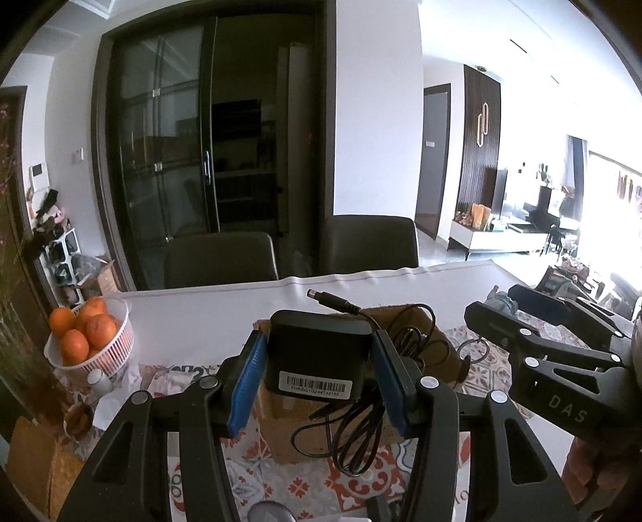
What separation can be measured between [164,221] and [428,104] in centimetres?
354.1

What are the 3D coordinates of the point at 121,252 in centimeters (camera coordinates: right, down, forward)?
(-138.8, -14.5, 132.7)

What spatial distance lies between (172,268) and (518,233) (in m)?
3.450

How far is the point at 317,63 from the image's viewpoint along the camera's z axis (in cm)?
115.6

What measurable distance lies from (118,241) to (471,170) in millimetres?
3454

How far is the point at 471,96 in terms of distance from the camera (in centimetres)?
181.3

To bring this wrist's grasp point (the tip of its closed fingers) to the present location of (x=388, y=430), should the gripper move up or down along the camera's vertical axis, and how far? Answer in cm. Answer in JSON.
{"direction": "down", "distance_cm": 16.0}

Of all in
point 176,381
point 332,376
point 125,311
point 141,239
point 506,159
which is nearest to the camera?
point 332,376

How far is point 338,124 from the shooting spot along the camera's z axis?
3.997 feet

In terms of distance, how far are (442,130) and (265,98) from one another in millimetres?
2502

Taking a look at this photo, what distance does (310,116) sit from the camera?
1.348 metres

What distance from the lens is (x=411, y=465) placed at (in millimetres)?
250

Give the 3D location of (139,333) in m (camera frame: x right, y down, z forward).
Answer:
(-0.429, 0.144, 0.466)

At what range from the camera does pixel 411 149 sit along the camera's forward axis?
1.371m

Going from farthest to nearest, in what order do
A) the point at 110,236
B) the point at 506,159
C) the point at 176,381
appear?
1. the point at 506,159
2. the point at 110,236
3. the point at 176,381

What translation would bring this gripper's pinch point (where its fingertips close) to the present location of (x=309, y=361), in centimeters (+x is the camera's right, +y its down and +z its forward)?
(-0.4, 0.7, -2.0)

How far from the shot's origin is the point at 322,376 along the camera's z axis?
4.27 inches

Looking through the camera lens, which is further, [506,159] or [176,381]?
[506,159]

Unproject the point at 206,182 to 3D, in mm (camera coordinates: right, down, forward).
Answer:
(-675, -548, 1316)

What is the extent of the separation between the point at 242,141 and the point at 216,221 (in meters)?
0.630

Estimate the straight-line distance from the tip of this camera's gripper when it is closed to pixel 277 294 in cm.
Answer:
51.0

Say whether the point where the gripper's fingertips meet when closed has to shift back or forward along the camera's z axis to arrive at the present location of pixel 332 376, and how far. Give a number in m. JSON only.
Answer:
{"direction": "back", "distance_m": 0.023}

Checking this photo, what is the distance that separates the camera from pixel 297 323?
11.4cm

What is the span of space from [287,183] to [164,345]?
136.2 cm

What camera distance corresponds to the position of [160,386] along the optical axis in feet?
0.973

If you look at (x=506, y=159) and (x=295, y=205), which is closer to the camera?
(x=295, y=205)

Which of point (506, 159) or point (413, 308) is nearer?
point (413, 308)
